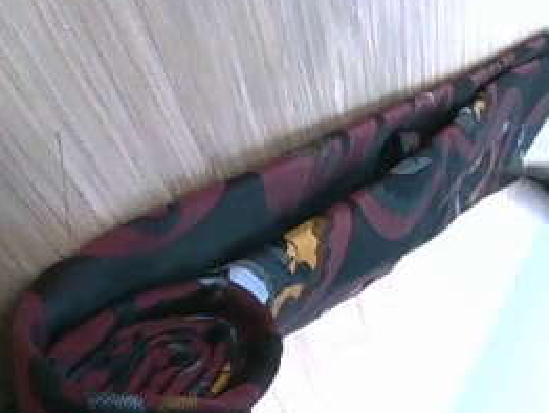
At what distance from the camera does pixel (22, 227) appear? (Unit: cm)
12.8 centimeters
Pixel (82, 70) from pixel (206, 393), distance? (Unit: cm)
6.0 centimeters
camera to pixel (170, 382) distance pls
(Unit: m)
0.144 meters
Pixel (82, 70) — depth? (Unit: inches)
5.1 inches
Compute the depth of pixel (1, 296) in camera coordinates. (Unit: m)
0.128 meters
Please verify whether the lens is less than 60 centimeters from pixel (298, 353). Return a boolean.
true
